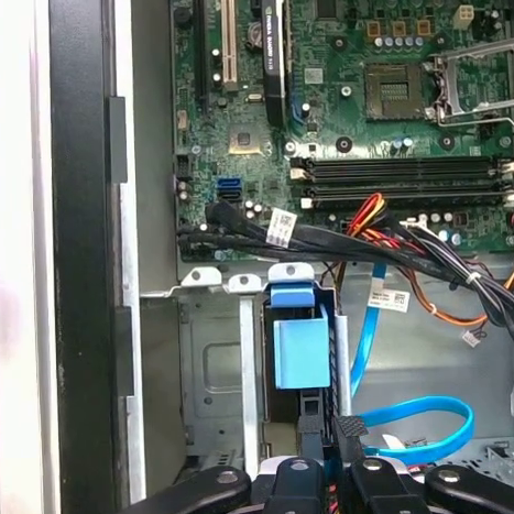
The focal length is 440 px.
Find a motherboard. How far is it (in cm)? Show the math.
Position in the image: (316, 105)
Opposite edges: (175, 126), (511, 126)
Size in pixels = 511 - 175 = 336 px
Actual size ~ 24.2 cm
Depth = focal length * actual size / size in pixels = 440 * 24.2 / 336 = 31.7 cm
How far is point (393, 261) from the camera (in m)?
0.253
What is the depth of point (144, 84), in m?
0.240
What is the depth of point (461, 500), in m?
0.102
